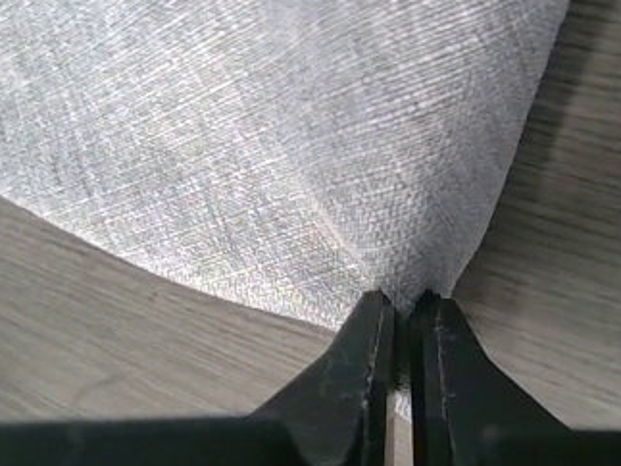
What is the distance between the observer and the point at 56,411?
0.302 metres

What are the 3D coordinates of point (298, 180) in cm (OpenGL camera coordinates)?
(-0.2, 1.0, -15.1)

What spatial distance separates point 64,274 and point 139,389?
0.145 feet

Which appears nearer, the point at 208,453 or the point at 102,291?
the point at 208,453

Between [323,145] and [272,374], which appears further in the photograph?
[272,374]

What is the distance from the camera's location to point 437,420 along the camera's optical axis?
90 mm

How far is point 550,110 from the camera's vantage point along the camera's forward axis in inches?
4.88

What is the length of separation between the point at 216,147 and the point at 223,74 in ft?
0.052

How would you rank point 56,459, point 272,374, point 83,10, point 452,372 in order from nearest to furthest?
point 56,459 < point 452,372 < point 83,10 < point 272,374

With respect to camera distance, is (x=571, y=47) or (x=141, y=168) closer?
(x=571, y=47)

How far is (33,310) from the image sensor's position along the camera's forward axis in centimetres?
27.4

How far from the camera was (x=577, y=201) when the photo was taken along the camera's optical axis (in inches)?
5.07

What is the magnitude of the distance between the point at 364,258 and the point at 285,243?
0.081 ft

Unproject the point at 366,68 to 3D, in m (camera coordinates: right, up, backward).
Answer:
(0.010, 0.029, -0.131)

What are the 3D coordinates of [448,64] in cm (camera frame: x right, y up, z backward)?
(2.3, 2.8, -12.3)

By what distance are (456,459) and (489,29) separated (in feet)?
0.244

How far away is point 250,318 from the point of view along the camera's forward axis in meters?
0.204

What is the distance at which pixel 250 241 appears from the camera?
165 mm

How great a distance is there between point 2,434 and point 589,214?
0.112 metres

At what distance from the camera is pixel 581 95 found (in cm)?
11.9

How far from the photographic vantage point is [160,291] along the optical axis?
0.731 ft

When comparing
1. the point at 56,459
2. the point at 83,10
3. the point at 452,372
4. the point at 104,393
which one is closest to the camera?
the point at 56,459

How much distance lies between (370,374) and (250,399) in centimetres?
12.9
